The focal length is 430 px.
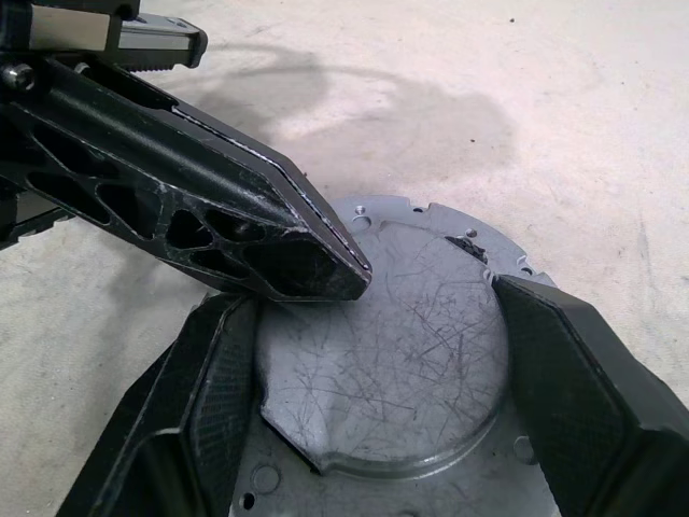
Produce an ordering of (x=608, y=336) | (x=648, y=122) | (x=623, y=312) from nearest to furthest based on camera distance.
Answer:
(x=608, y=336) → (x=623, y=312) → (x=648, y=122)

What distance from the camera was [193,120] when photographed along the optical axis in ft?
0.266

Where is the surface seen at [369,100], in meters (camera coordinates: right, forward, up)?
(0.014, 0.190, 0.071)

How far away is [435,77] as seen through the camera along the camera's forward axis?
197 millimetres

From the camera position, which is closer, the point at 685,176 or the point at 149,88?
the point at 149,88

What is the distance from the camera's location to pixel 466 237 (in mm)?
113

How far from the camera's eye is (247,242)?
79 mm

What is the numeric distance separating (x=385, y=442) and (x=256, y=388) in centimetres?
2.9

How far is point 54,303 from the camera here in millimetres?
133

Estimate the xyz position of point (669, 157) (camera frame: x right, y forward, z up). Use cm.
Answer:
(12.9, 16.4, 3.9)

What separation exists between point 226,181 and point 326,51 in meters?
0.167

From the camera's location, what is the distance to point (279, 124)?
183mm

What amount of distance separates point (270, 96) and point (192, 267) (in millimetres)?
135

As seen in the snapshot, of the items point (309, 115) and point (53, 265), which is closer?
point (53, 265)

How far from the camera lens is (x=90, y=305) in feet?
0.432

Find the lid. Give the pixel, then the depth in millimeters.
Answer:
(398, 367), 87 millimeters

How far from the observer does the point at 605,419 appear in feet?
0.197
